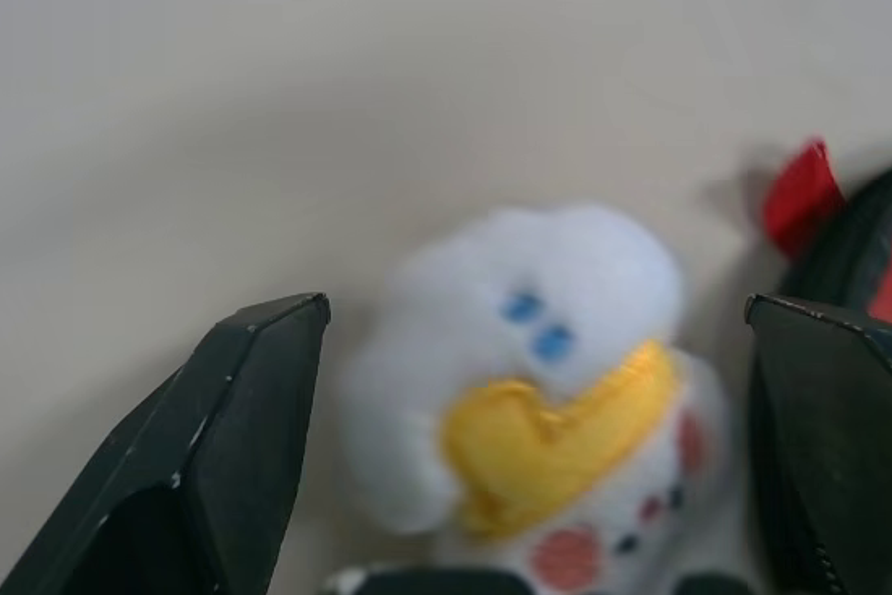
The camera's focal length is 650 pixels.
Viewed in portrait after a clockwise quarter-turn, does the red fabric @ (803, 200) lie toward the top or bottom?
a) bottom
b) top
-> a
Is the red fabric @ (803, 200) lost if only the left half of the frame is kept?
a) no
b) yes
-> b
